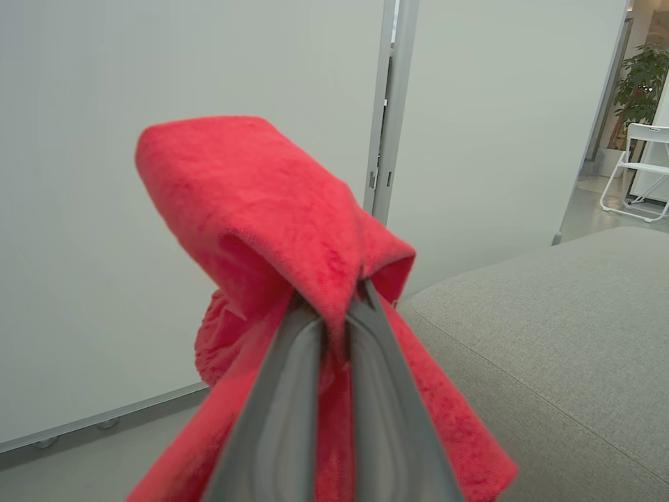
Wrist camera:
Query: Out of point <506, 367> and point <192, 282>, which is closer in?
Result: point <506, 367>
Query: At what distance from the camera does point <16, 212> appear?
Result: about 43.1 centimetres
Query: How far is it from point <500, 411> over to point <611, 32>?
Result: about 135.9 centimetres
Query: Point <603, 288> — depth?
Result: about 59.0 centimetres
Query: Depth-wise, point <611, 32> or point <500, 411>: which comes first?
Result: point <500, 411>
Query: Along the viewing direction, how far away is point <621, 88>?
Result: about 375.6 centimetres
